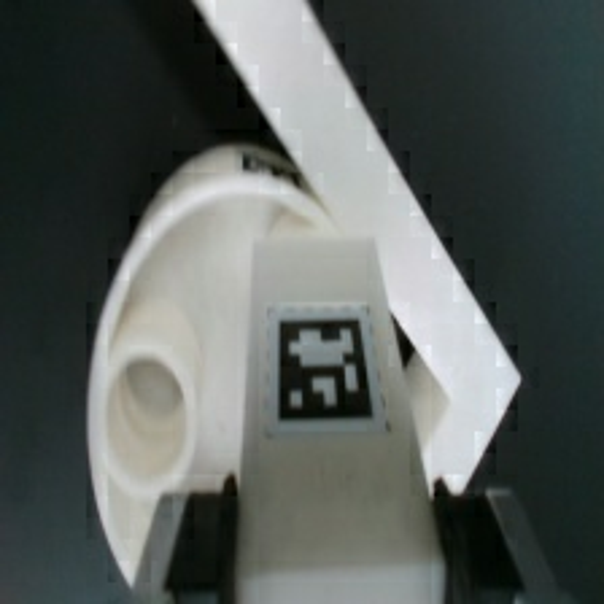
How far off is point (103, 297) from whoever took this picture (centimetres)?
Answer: 15.9 cm
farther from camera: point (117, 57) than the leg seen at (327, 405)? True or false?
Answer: true
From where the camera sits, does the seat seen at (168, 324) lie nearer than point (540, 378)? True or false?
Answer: true
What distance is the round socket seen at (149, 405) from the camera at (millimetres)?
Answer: 159 mm
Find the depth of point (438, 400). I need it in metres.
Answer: 0.160 m
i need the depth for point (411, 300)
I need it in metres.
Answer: 0.146 m
